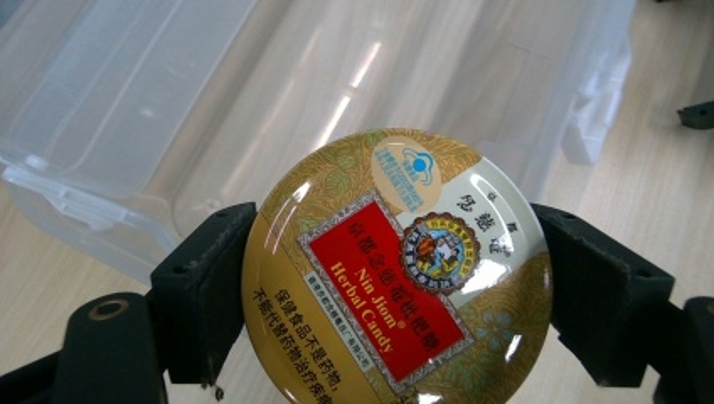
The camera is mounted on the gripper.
1. In this picture, how far from the camera is the spot at pixel (150,172)?
About 24.7 cm from the camera.
2. Looking at this photo, is the spot at pixel (398,155) or the spot at pixel (54,68) farther from where the picture was taken?
The spot at pixel (54,68) is the farther one.
3. Checking: how far is the spot at pixel (209,155) from my camera right now?
That's 24.7 cm.
